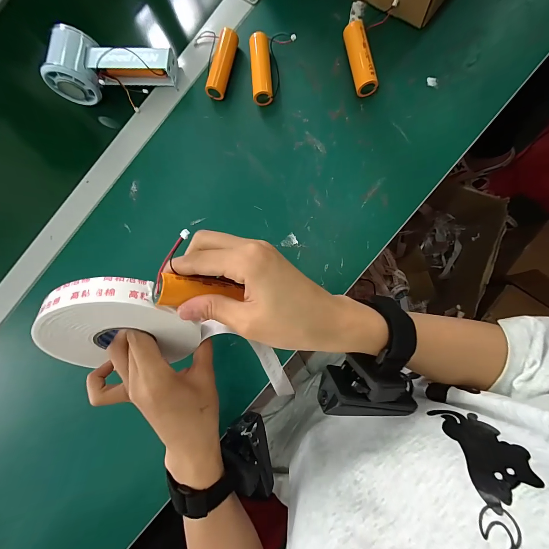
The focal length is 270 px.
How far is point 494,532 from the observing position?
0.140m

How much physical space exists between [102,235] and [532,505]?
1.374 feet

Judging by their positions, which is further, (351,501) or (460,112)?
(460,112)

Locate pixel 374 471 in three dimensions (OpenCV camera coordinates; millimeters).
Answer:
(73, 145, 199)

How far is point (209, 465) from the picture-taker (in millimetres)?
220

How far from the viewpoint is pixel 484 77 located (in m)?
0.277

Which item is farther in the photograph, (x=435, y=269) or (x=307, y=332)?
(x=435, y=269)

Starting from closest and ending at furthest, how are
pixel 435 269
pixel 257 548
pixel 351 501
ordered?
pixel 351 501, pixel 257 548, pixel 435 269

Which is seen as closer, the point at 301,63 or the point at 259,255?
the point at 259,255

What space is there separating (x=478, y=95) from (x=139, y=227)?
398mm

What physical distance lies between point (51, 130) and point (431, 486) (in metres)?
1.160

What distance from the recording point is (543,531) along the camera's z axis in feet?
0.414

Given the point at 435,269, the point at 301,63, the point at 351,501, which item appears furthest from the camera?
the point at 435,269

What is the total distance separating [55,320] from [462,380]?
0.998ft

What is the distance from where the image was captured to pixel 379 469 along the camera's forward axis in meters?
0.197

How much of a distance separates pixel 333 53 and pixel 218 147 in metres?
0.165

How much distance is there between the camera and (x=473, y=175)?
0.901 meters

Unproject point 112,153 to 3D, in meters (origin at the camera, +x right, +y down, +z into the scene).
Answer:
(-0.202, -0.151, 0.337)

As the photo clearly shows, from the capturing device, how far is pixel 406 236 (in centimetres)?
78.4

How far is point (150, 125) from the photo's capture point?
333 millimetres

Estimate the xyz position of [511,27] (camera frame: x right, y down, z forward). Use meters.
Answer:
(0.247, -0.257, 0.281)

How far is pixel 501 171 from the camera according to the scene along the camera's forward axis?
0.856 m

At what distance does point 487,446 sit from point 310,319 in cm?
13.2
